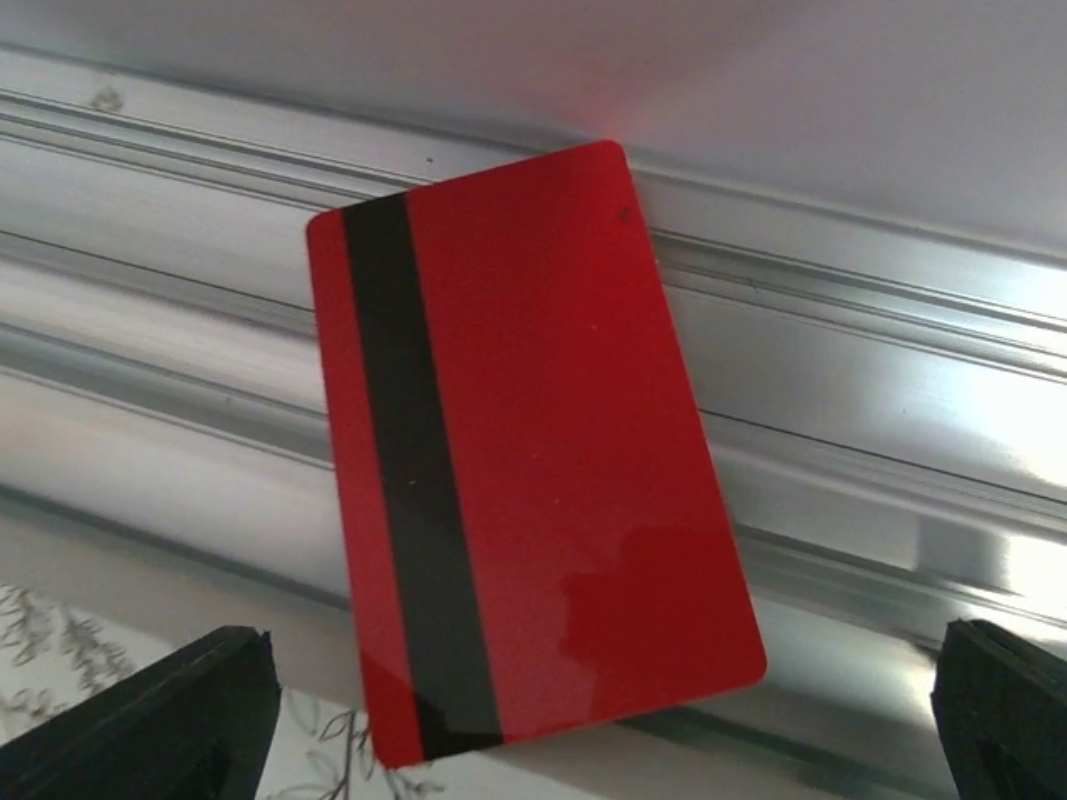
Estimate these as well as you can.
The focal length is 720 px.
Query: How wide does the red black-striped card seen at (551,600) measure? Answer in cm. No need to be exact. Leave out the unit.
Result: 5
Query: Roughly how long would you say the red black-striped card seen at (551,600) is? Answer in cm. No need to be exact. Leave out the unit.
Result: 9
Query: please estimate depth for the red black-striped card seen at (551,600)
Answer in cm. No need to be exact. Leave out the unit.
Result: 10
